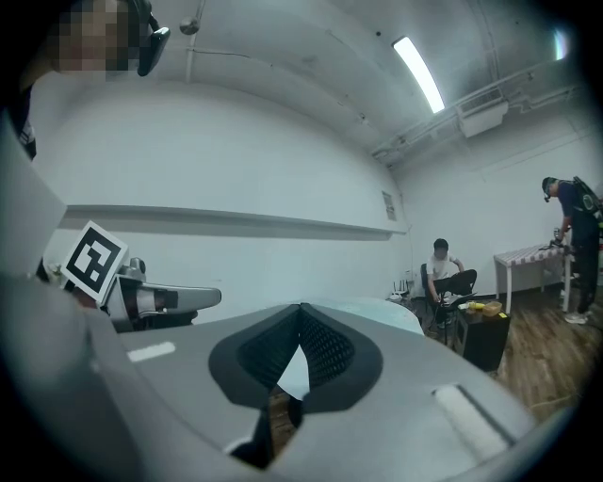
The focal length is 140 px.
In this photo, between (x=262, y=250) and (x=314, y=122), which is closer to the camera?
(x=262, y=250)

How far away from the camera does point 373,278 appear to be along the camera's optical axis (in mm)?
1930

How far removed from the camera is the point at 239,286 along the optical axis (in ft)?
3.456

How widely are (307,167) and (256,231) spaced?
2.894ft

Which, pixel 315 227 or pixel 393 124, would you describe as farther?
pixel 393 124

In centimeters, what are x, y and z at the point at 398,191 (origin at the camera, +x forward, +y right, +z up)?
(276.1, 213.6, 103.0)

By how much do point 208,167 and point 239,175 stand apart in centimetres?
25.8

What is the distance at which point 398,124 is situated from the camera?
1848 mm

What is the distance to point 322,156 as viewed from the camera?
5.343ft

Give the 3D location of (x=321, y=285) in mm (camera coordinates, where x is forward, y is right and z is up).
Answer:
(1445, 200, -509)

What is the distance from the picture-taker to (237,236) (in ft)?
3.693

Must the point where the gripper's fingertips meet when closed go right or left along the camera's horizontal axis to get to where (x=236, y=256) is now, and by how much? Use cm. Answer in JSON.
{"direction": "left", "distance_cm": 52.7}

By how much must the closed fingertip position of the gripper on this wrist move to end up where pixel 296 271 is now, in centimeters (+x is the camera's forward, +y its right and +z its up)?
(122.8, -5.4, -27.4)

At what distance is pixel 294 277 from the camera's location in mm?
1313

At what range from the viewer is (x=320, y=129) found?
5.746 ft

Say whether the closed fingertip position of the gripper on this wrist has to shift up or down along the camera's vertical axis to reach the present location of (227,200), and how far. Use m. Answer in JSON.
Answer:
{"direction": "up", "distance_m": 0.326}

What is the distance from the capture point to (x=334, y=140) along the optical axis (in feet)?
6.071

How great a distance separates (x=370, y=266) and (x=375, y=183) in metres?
1.437

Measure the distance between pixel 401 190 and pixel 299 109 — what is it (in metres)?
2.624

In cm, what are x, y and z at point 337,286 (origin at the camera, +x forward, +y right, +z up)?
(155.0, 40.0, -56.3)

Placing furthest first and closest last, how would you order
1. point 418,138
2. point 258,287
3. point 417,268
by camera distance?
point 417,268 → point 418,138 → point 258,287

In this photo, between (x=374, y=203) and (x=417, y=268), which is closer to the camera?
(x=374, y=203)

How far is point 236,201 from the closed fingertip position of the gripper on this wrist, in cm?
108.0

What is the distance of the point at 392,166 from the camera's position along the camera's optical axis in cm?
275.5

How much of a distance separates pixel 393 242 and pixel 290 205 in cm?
215.4

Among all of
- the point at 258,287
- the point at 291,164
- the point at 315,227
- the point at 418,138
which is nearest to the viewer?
the point at 258,287

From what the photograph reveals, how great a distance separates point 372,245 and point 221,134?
234.3 cm
